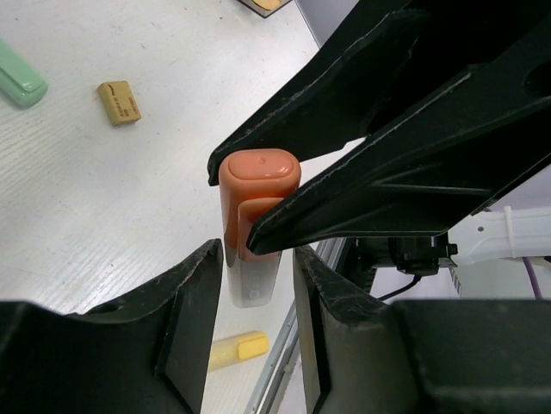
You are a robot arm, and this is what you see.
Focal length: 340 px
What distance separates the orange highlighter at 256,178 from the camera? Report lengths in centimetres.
Its depth is about 9.7 cm.
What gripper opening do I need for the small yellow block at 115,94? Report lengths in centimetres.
The small yellow block at 115,94: about 2.3 cm.
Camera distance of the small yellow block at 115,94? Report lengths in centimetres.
26.9 cm from the camera.
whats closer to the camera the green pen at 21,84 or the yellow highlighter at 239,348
The nearer one is the green pen.
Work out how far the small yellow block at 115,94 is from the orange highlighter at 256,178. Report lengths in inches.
Approximately 8.9 in.
